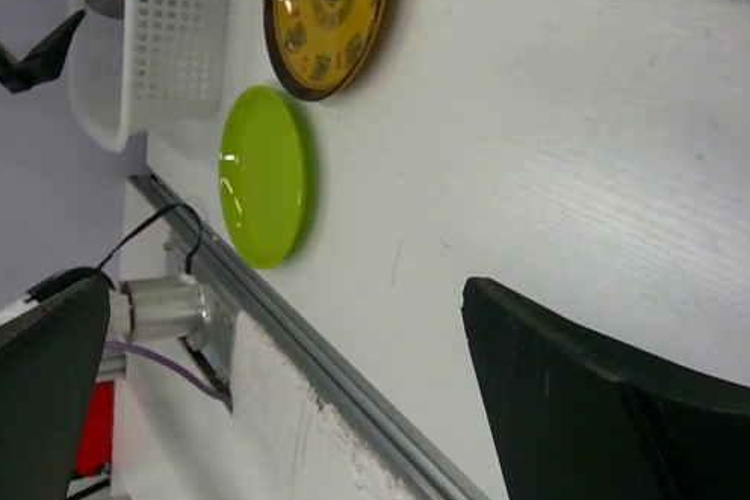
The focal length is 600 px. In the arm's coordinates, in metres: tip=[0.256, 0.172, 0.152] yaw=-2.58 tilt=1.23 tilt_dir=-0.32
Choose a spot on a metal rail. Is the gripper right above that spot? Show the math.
Metal rail: pixel (321, 385)
Where the gripper would land: (653, 251)
Gap right in the image ~ -0.241 m
Gap up in the image ~ -0.121 m
Image right, in the arm's axes = (cos(yaw), sin(yaw)) = (cos(-2.58), sin(-2.58)) = (-0.846, -0.533)
Image up, in the arm's axes = (-sin(yaw), cos(yaw)) = (0.533, -0.846)
Move = gap right * image right + gap up * image up = -0.241 * (-0.846, -0.533) + (-0.121) * (0.533, -0.846) = (0.139, 0.231) m
Goal = tip + move = (0.256, 0.172) + (0.139, 0.231) = (0.395, 0.403) m
Length of the move = sqrt(0.139**2 + 0.231**2) = 0.270 m
Lined up (within 0.02 m)? 0.270 >= 0.02, so no
